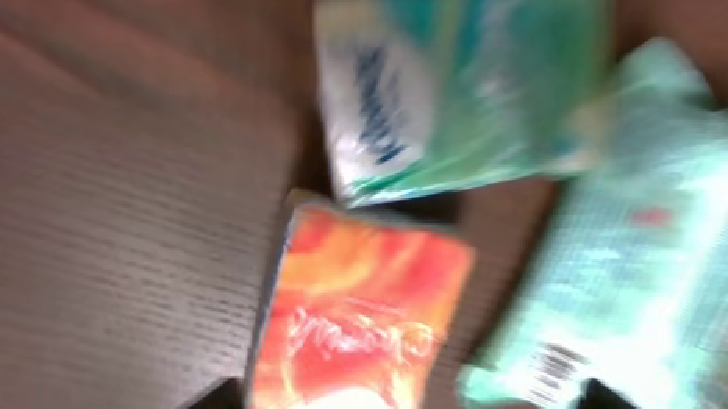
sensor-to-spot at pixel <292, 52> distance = 150mm
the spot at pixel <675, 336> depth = 145mm
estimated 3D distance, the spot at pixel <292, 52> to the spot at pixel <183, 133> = 40mm
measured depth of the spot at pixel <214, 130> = 153mm
